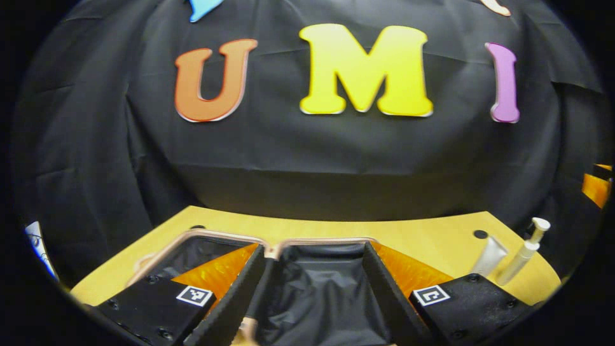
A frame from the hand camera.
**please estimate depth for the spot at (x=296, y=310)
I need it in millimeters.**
About 257 mm.

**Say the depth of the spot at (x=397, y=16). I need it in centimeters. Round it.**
About 34 cm.

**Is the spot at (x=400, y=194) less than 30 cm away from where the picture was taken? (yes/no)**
No.

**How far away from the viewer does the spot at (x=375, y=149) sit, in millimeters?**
About 470 mm.

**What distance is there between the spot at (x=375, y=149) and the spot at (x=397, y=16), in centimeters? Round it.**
About 44 cm.

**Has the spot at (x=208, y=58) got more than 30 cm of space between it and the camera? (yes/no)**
Yes.

